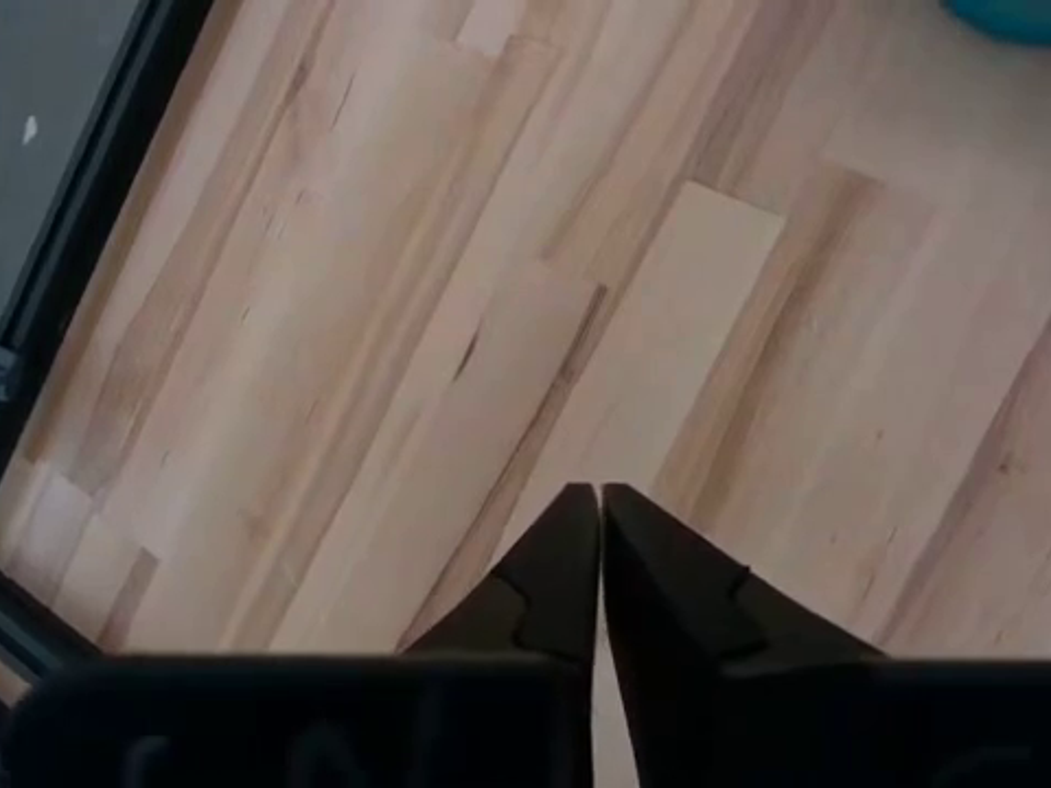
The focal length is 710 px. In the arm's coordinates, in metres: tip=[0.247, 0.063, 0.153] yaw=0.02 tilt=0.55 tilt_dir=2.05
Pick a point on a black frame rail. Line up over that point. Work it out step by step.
Black frame rail: at (5, 412)
Spot straight below the gripper: (688, 511)
Error right in the picture ≈ -0.331 m
Error up in the picture ≈ 0.050 m
Picture right, in the arm's axes = (cos(yaw), sin(yaw)) = (cos(0.02), sin(0.02)) = (1.000, 0.020)
Picture up, in the arm's axes = (-sin(yaw), cos(yaw)) = (-0.020, 1.000)
Move = error right · picture right + error up · picture up = -0.331 · (1.000, 0.020) + 0.050 · (-0.020, 1.000) = (-0.332, 0.043) m
New position = tip + move = (0.247, 0.063) + (-0.332, 0.043) = (-0.085, 0.106) m
Length of the move = √((-0.332)² + 0.043²) = 0.335 m
Already lined up (within 0.02 m)? 0.335 ≥ 0.02, so no
